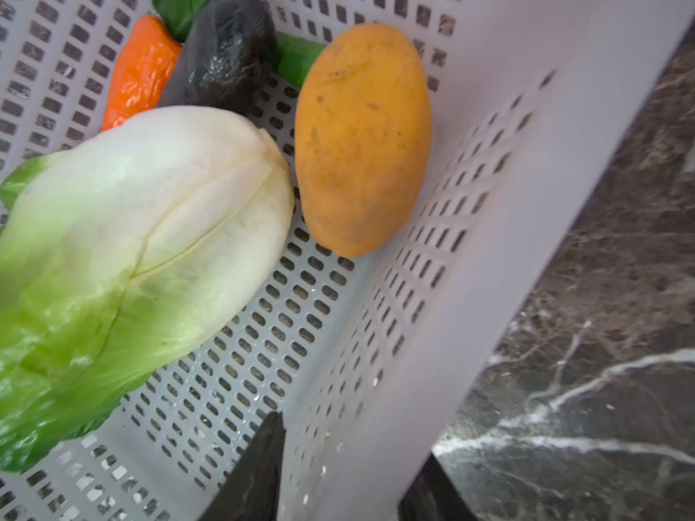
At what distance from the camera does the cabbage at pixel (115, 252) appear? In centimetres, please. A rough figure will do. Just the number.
9
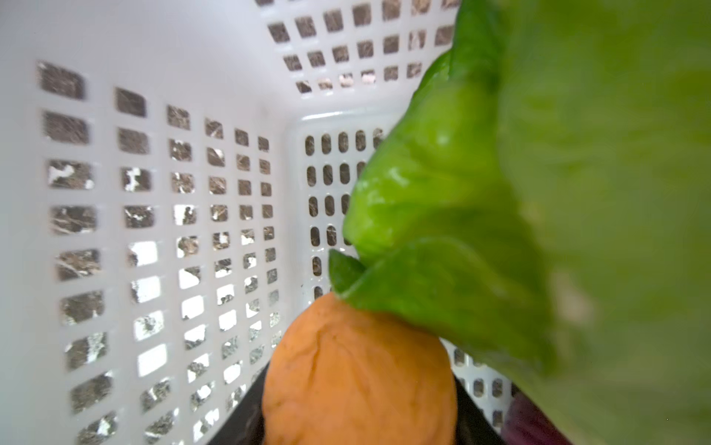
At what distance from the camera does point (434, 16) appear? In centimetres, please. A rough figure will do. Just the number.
9
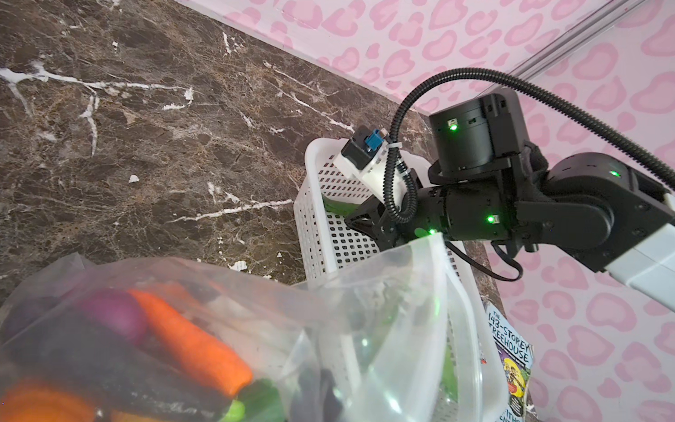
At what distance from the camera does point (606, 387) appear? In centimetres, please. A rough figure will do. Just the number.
64
